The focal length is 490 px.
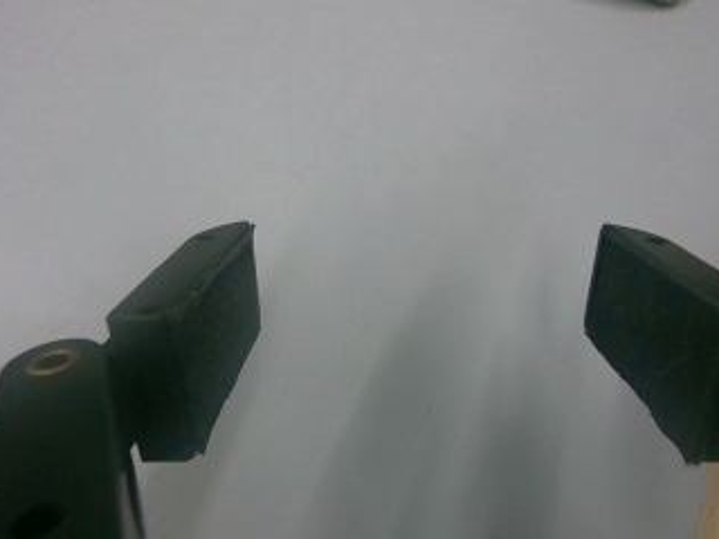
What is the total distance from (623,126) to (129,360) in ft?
0.538

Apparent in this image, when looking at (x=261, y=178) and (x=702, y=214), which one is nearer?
(x=702, y=214)

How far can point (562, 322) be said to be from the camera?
0.131m

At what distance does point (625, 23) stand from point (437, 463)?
0.183m

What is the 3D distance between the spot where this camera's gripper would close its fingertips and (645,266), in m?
0.046

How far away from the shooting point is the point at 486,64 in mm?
187

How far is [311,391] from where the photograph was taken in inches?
5.25

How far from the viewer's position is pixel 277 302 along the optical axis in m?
0.149

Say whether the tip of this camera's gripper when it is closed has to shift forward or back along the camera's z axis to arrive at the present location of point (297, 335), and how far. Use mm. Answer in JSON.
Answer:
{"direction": "forward", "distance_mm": 35}

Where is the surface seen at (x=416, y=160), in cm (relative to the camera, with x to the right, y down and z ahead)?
(2.0, -3.8, 16.8)

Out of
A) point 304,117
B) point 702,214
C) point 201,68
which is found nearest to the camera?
point 702,214

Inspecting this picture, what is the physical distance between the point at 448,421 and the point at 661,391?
55mm

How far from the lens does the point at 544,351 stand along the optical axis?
0.418ft

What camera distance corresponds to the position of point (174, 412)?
0.076 m

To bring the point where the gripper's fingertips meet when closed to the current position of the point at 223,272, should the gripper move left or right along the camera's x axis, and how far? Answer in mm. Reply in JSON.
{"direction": "left", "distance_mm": 36}

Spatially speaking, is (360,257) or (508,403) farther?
(360,257)

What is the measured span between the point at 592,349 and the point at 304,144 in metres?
0.119

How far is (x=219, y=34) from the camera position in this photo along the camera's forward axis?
225 mm

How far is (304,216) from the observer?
164 millimetres

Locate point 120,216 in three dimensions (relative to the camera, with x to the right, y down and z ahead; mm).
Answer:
(-84, -19, 178)

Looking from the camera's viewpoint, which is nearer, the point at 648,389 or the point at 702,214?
the point at 648,389

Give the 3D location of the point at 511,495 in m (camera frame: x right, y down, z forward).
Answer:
(0.036, 0.053, 0.112)

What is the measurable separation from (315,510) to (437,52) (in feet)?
0.559

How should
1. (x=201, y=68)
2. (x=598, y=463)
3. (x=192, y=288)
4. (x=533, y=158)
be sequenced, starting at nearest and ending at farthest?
(x=192, y=288) < (x=598, y=463) < (x=533, y=158) < (x=201, y=68)

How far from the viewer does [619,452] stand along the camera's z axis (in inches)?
4.42

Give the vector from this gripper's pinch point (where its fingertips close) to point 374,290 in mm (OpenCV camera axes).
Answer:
(-7, 11, 38)

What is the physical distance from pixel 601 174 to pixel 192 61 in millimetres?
175
